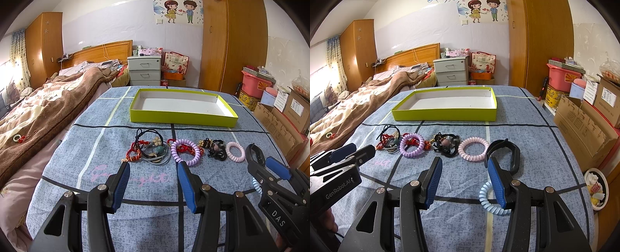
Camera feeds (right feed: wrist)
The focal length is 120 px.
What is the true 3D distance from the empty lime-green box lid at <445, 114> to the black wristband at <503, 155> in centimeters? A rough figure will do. Approximately 15 centimeters.
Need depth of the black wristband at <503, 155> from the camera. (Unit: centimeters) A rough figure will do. Approximately 19 centimeters.
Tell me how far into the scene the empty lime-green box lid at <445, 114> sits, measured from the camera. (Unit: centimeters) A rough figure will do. Approximately 27 centimeters.
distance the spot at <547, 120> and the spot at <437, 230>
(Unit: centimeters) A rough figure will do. Approximately 32 centimeters.
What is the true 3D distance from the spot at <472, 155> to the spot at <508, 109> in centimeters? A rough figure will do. Approximately 19 centimeters.
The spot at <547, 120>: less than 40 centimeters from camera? Yes.
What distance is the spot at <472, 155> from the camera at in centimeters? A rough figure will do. Approximately 18 centimeters.
